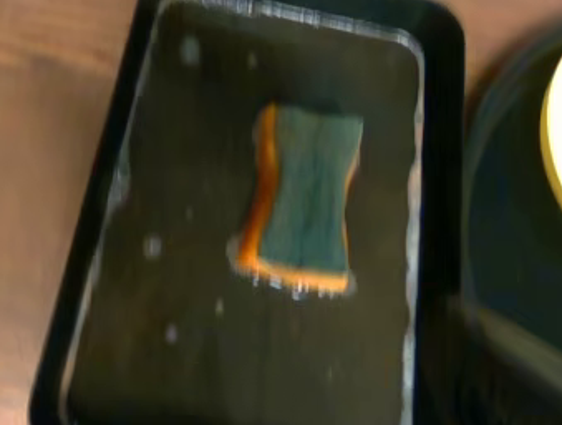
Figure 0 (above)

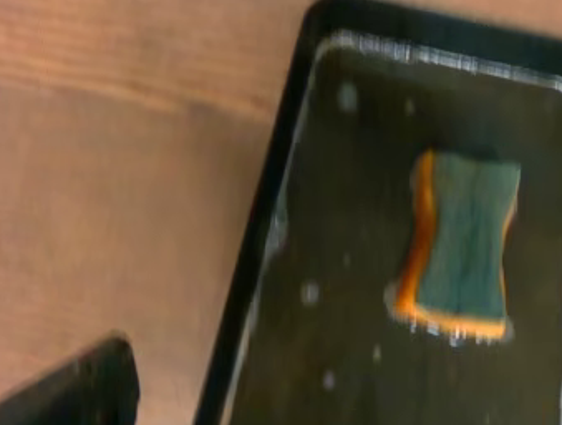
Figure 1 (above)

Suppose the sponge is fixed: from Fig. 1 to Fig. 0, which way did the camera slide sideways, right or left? right
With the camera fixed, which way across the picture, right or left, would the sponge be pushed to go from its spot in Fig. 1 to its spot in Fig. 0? left
